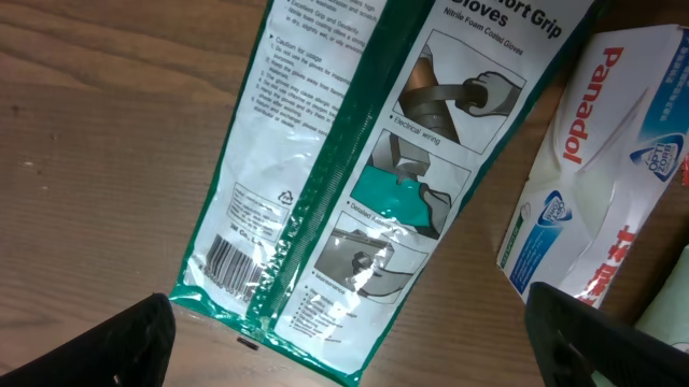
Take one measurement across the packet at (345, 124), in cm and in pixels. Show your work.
True span ≈ 13.1 cm
Edges: (250, 63), (465, 202)
Apparent span = √((465 - 250)² + (202 - 63)²) = 256 px
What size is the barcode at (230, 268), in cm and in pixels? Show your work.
True span ≈ 3.6 cm
Edges: (208, 253), (256, 286)
Apparent span = √((256 - 208)² + (286 - 253)²) = 58 px
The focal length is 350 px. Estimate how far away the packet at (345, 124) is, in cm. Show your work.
Depth = focal length · true span / apparent span = 350 · 13.1 / 256 = 17.9 cm
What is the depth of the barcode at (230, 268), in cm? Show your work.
Depth = focal length · true span / apparent span = 350 · 3.6 / 58 = 21.7 cm
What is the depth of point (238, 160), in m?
0.192
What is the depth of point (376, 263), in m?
0.186
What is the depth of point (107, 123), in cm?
20.9
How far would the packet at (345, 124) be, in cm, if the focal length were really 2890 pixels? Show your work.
Depth = focal length · true span / apparent span = 2890 · 13.1 / 256 = 147.9 cm
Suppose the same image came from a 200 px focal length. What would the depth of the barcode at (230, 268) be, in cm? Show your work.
Depth = focal length · true span / apparent span = 200 · 3.6 / 58 = 12.4 cm
